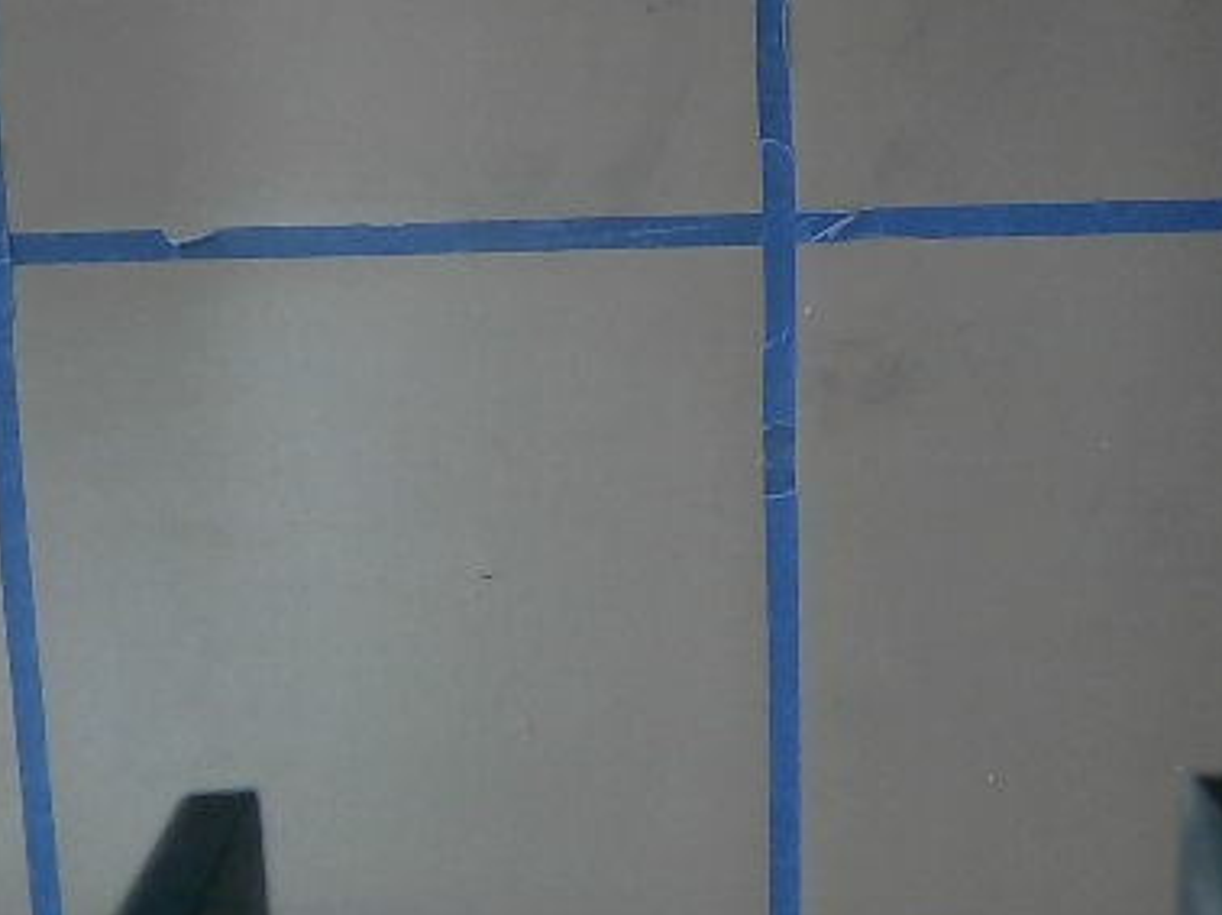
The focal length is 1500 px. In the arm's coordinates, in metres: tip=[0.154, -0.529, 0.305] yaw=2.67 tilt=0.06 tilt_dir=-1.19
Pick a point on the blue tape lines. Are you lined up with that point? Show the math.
Blue tape lines: pixel (774, 227)
Spot straight below the gripper: (690, 391)
Gap right in the image: about 0.026 m
Gap up in the image: about 0.050 m
Image right, in the arm's axes = (cos(yaw), sin(yaw)) = (cos(2.67), sin(2.67)) = (-0.891, 0.454)
Image up, in the arm's axes = (-sin(yaw), cos(yaw)) = (-0.454, -0.891)
Move = gap right * image right + gap up * image up = 0.026 * (-0.891, 0.454) + 0.050 * (-0.454, -0.891) = (-0.046, -0.033) m
New position = tip + move = (0.154, -0.529) + (-0.046, -0.033) = (0.108, -0.562) m
Distance to move = sqrt((-0.046)^2 + (-0.033)^2) = 0.057 m
Lined up (within 0.02 m)? 0.057 >= 0.02, so no
